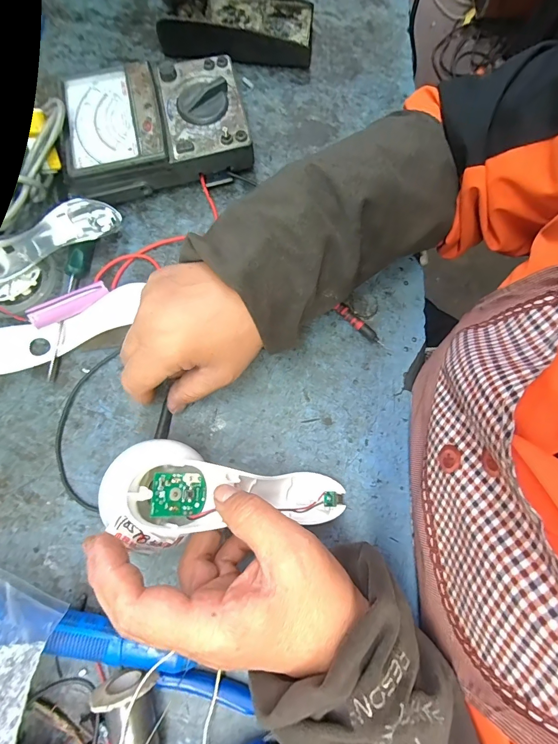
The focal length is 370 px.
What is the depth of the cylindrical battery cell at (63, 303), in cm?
31.5
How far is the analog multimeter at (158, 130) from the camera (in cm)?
35.3
